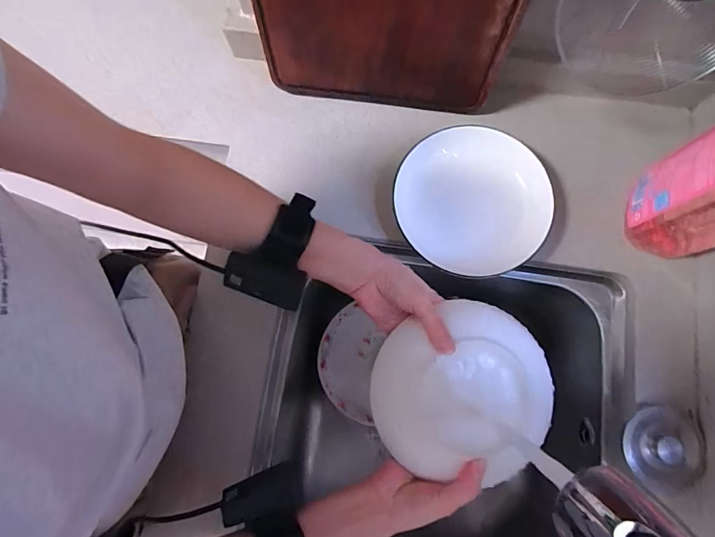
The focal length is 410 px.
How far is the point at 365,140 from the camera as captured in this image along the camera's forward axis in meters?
0.520

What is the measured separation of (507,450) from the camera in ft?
1.212

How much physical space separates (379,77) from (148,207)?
29.4cm

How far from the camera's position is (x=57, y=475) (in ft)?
0.685

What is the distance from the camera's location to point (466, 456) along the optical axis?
14.44 inches

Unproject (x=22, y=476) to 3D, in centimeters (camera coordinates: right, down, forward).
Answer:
(-16.1, 9.9, 19.6)

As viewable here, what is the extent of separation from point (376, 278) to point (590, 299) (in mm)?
299

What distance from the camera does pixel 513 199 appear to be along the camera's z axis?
458mm

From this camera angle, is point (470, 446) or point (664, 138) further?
point (664, 138)

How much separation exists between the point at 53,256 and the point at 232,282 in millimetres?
140

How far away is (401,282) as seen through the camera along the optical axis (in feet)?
1.286

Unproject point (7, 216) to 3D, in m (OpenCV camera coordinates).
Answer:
(-0.174, -0.026, 0.203)

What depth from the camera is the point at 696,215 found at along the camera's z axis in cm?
38.5

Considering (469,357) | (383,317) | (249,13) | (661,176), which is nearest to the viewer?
(469,357)

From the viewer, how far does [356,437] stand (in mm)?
880

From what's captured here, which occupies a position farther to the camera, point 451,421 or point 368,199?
point 368,199

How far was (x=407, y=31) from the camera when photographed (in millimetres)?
411

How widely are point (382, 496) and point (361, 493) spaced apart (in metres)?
0.020

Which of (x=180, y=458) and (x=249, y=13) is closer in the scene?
(x=180, y=458)

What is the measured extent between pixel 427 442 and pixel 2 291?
0.333 metres

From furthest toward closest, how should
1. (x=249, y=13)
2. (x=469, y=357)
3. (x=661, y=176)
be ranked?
(x=249, y=13), (x=661, y=176), (x=469, y=357)

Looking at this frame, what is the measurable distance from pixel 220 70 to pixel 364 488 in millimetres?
527

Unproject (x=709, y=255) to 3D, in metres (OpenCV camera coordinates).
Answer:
(0.396, -0.014, 0.460)
